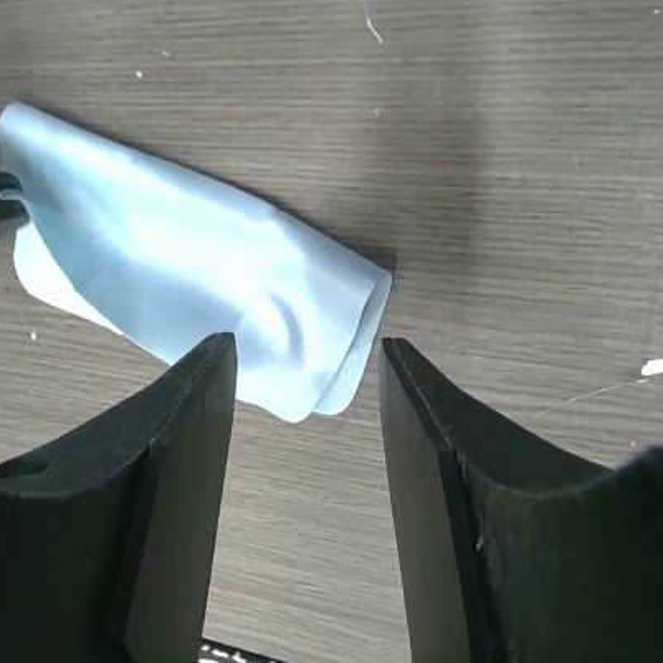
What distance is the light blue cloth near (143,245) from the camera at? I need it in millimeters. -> 223 millimeters.
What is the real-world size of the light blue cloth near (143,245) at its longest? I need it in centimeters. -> 13.3 centimeters.
